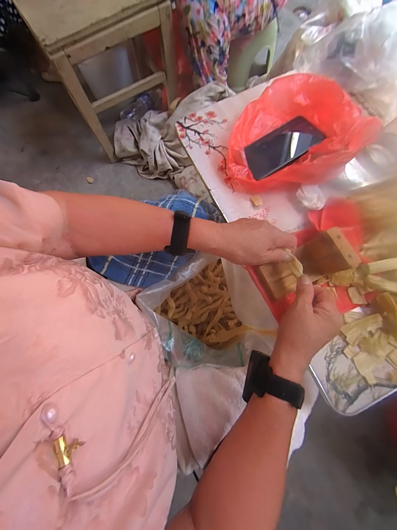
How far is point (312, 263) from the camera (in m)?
0.296
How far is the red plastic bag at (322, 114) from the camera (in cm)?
39.0
